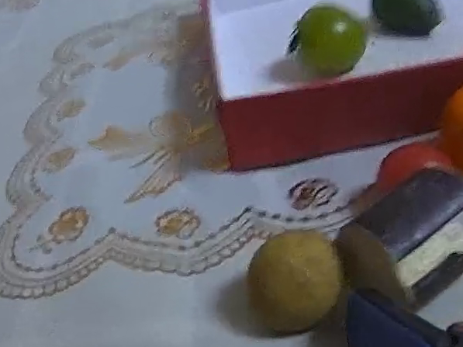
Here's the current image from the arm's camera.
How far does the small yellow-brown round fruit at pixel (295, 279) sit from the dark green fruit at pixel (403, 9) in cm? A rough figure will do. approximately 19 cm
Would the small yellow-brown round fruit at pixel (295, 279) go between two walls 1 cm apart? no
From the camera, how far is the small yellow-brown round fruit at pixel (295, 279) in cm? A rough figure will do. approximately 15 cm
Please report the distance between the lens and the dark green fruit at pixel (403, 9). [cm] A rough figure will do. approximately 28 cm
